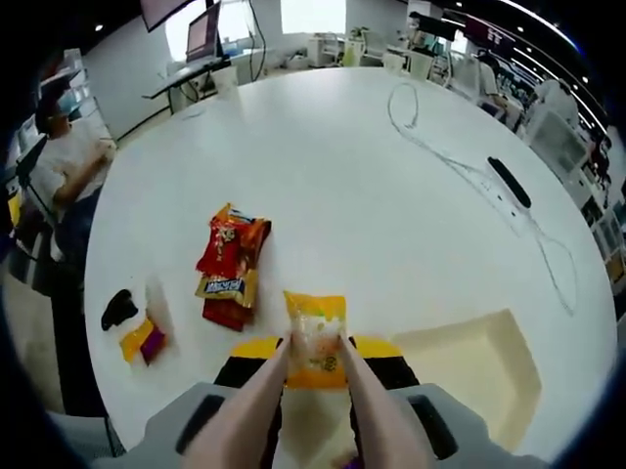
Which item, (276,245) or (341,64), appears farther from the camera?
(341,64)

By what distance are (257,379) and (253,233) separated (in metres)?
0.104

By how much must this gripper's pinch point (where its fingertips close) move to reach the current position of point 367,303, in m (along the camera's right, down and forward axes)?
(0.028, -0.007, 0.024)

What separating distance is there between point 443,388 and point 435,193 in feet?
0.675

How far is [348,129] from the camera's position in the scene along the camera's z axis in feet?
0.934

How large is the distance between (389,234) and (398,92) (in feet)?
1.603

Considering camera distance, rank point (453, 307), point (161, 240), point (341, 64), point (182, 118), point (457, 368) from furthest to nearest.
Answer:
point (341, 64)
point (182, 118)
point (161, 240)
point (453, 307)
point (457, 368)

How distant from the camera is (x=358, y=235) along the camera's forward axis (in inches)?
7.24

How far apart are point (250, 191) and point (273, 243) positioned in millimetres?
76

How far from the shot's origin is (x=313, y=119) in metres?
0.305

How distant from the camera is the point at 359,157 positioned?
0.802ft

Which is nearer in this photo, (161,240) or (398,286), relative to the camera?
(398,286)

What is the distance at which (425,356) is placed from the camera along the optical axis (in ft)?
0.405

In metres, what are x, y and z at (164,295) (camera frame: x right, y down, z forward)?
(-0.144, 0.051, 0.153)

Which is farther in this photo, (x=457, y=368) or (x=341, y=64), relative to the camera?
(x=341, y=64)

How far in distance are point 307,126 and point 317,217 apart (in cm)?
18.5

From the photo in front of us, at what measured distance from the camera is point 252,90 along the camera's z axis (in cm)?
43.0

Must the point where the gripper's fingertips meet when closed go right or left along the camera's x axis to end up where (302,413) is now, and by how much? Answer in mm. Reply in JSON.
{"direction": "left", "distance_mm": 21}

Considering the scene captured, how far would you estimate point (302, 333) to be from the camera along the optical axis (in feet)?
0.395

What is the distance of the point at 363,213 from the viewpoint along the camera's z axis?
0.197 meters

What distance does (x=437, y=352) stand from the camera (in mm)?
124

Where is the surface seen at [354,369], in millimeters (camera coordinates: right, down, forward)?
(15, 52, 72)

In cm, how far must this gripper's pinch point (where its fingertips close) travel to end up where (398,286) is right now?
6.6

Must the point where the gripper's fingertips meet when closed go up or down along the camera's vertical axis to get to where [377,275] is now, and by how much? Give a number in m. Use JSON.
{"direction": "up", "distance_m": 0.028}

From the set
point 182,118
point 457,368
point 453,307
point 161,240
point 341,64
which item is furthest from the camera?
point 341,64

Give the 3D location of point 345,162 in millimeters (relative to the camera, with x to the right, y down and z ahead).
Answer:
(36, -97, 239)

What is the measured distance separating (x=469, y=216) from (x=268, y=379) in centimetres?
25.4
